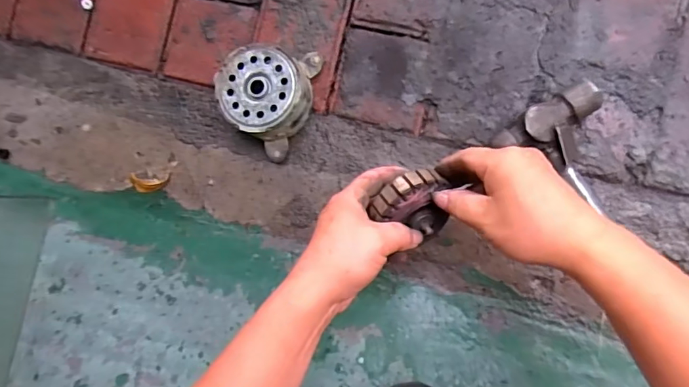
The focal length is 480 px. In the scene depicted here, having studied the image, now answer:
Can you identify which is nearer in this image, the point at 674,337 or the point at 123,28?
the point at 674,337

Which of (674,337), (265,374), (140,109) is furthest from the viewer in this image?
(140,109)

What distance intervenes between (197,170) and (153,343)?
21.5 centimetres

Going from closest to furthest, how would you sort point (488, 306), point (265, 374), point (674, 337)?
point (674, 337), point (265, 374), point (488, 306)

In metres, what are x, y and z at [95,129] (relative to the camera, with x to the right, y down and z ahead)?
(-0.336, -0.086, 0.655)

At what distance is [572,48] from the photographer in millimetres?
539

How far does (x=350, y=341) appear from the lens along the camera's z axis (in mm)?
538

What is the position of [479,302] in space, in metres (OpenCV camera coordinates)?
(0.152, 0.122, 0.541)

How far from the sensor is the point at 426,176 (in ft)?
1.35

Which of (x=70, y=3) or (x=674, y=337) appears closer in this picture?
(x=674, y=337)

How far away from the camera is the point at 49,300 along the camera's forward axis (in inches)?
23.49

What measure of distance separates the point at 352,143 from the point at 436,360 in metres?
0.27

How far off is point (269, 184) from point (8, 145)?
1.323 ft

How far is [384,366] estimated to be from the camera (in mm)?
528

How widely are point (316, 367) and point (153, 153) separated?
0.35 m

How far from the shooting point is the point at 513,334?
0.53 metres

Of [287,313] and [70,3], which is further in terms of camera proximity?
[70,3]

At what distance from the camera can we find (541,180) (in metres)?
0.34

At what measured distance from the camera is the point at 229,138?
2.016 feet

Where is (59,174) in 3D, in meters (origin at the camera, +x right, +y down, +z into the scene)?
(-0.393, -0.026, 0.670)

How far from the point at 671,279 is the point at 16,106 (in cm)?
80.9

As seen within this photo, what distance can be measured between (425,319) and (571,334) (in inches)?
6.17

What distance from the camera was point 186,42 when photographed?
648 millimetres
